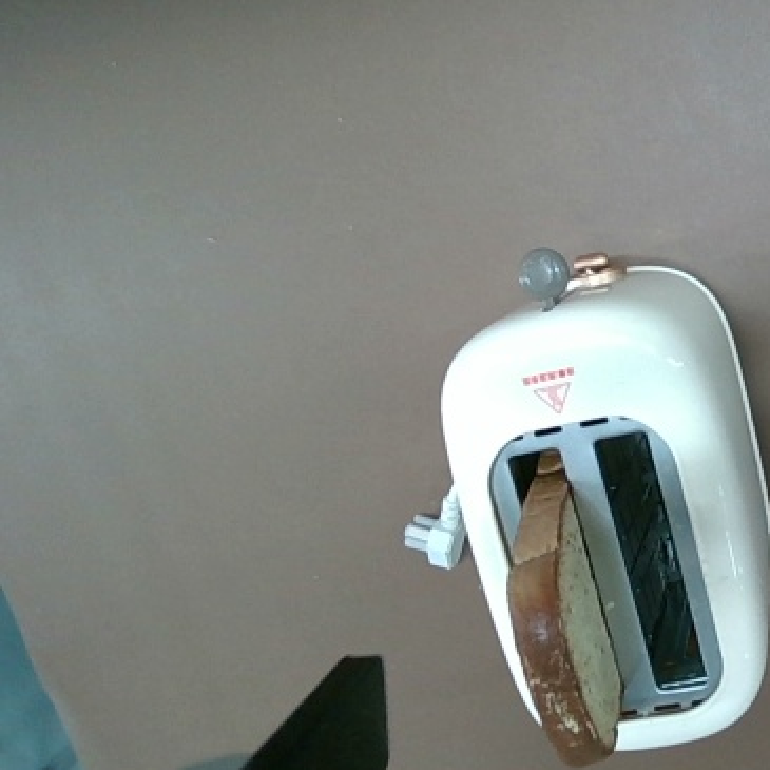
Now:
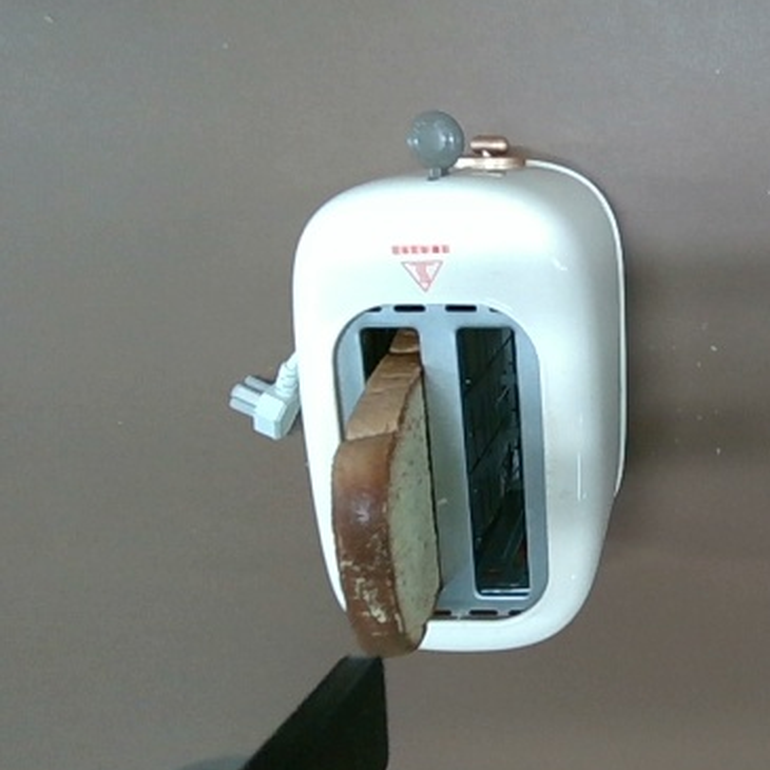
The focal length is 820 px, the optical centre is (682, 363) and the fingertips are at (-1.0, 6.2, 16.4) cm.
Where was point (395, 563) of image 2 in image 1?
[578, 673]
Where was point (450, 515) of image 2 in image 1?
[619, 618]
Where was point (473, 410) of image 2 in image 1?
[622, 512]
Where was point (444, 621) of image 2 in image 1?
[632, 721]
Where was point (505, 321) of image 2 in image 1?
[635, 426]
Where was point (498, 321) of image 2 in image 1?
[630, 428]
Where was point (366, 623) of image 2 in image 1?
[562, 735]
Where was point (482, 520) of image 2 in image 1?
[649, 616]
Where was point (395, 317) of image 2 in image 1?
[537, 441]
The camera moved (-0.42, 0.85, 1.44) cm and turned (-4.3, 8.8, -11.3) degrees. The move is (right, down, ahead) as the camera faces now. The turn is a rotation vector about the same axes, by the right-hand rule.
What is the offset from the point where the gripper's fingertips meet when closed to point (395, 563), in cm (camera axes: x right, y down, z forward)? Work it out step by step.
In image 1: (578, 673)
Lens distortion: small
Without the rotation = (578, 673) rotated by (4.3, -8.8, 11.3) degrees = (397, 576)
Disparity in y = 576 − 563 = 13 px
Pixels from centre = 576 − 363 = 213 px
Depth = (focal length × move down − pixels from centre × move ahead) ÷ disparity = (820 × 0.85 − 213 × 1.44) ÷ 13 = (697 − 306.72) ÷ 13 = 390.28 ÷ 13 = 30.0 cm
Right of the camera = (x − centre x) × depth ÷ focal length = (395 − 682) × 30.0 ÷ 820 = -10.5 cm
Down from the camera = (y − centre y) × depth ÷ focal length = (563 − 363) × 30.0 ÷ 820 = 7.3 cm
Offset = (right, down, depth) − fingertips = (-10.5, 7.3, 30.0) − (-1.0, 6.2, 16.4) = (-9.5, 1.1, 13.6) cm
Between the fingers? no
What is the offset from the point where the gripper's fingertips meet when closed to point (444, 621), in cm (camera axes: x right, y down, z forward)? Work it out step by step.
In image 1: (632, 721)
Lens distortion: small
Without the rotation = (632, 721) rotated by (4.3, -8.8, 11.3) degrees = (444, 630)
Disparity in y = 630 − 621 = 9 px, too small to triangulate
Depth by eye ≈ 38.3 cm
Right of the camera = (x − centre x) × depth ÷ focal length = (444 − 682) × 38.3 ÷ 820 = -11.1 cm
Down from the camera = (y − centre y) × depth ÷ focal length = (621 − 363) × 38.3 ÷ 820 = 12.1 cm
Offset = (right, down, depth) − fingertips = (-11.1, 12.1, 38.3) − (-1.0, 6.2, 16.4) = (-10.1, 5.9, 21.9) cm
Between the fingers? no
